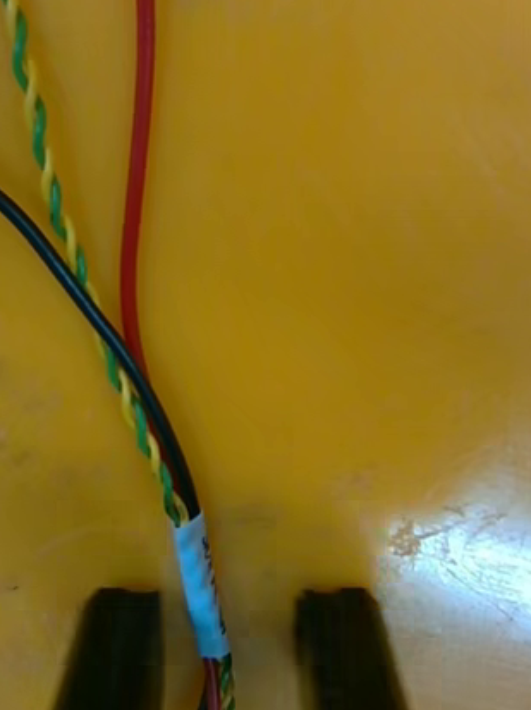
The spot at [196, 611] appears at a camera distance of 10.1 centimetres.
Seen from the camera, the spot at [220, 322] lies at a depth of 8.5 centimetres.
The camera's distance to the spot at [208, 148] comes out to 7.5 centimetres.
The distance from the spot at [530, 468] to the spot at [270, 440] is 3.5 centimetres.
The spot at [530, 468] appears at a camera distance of 9.4 centimetres.
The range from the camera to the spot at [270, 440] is 9.2 centimetres.
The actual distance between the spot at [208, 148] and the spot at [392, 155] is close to 2.1 centimetres.
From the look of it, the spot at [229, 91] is 7.2 centimetres from the camera.
